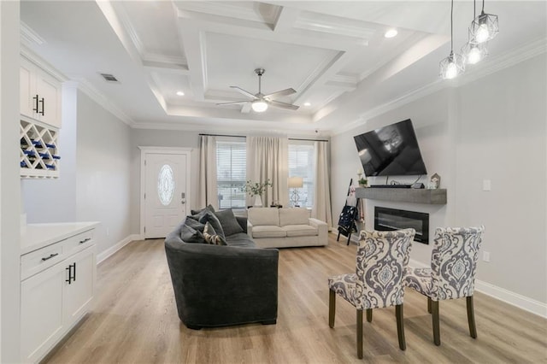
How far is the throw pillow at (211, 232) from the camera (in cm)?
251.8
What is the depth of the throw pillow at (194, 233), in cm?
246.3
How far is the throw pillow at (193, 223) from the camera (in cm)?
306.8
